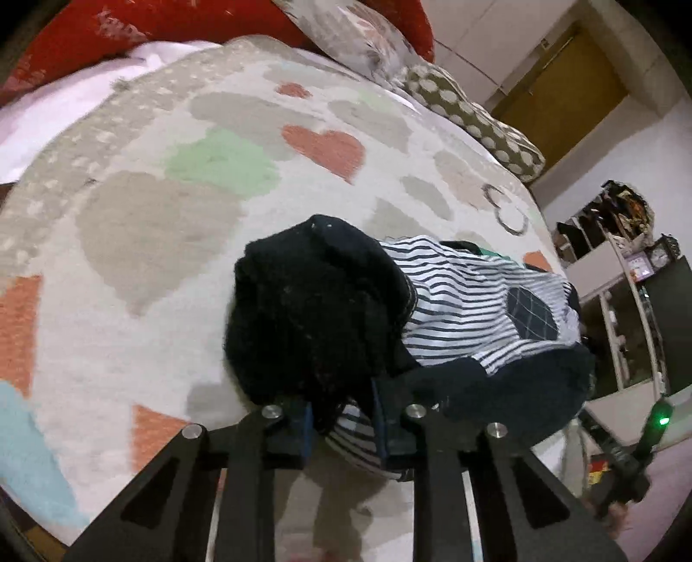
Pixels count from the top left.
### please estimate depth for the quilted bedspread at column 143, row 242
The camera is separated from the quilted bedspread at column 143, row 242 by 0.127m.

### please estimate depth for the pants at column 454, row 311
The camera is separated from the pants at column 454, row 311 by 0.172m.

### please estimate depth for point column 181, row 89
The camera is separated from point column 181, row 89 by 0.197m.

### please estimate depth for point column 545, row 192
The camera is separated from point column 545, row 192 by 2.155m.

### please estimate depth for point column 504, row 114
The camera is separated from point column 504, row 114 by 1.769m.

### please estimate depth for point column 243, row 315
The camera is separated from point column 243, row 315 by 0.121m.

